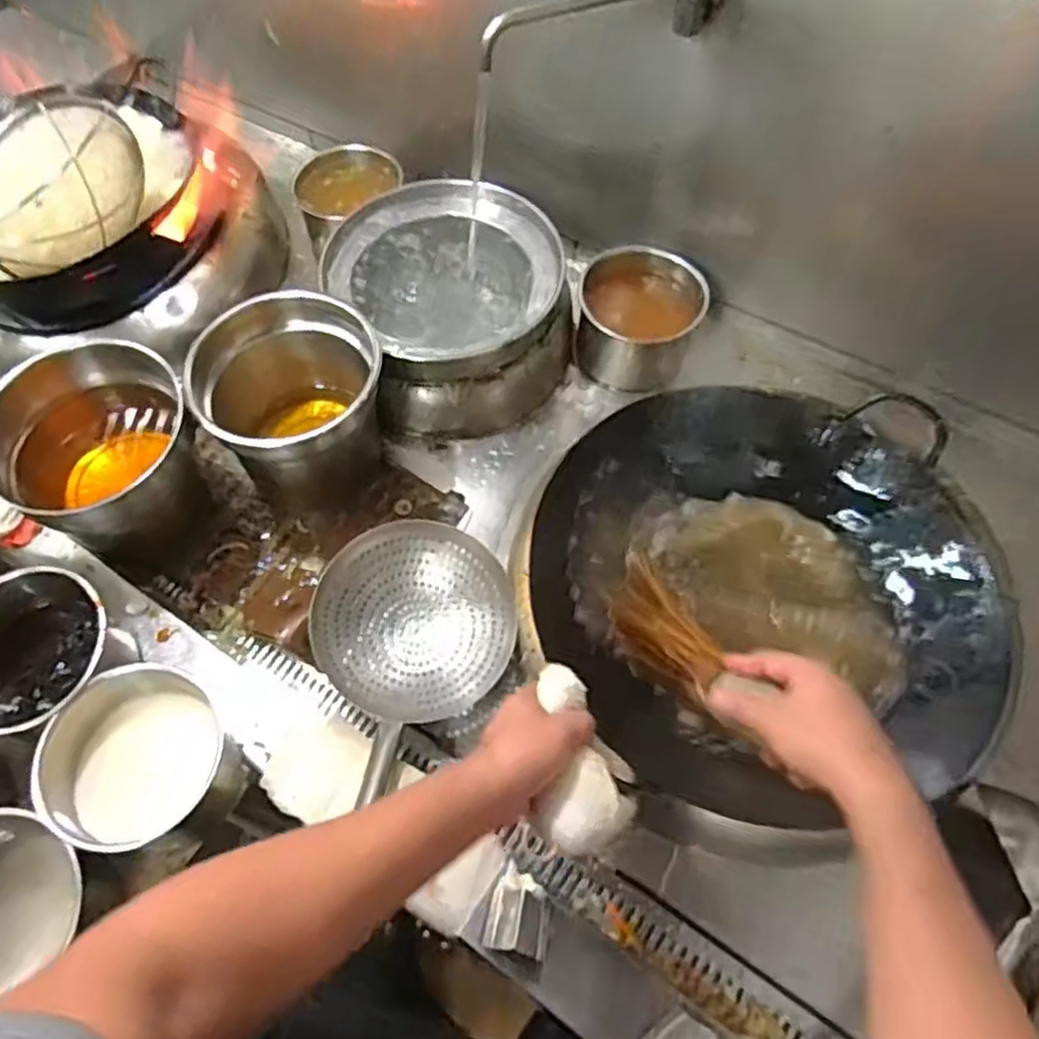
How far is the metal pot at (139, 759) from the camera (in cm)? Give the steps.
Edges: (30, 770), (249, 770)
Actual size ≈ 22.0 cm
Size in pixels = 249 − 30 = 219 px
Focal length ≈ 740 px
Depth = focal length × actual size / size in pixels = 740 × 22.0 / 219 = 74.3 cm
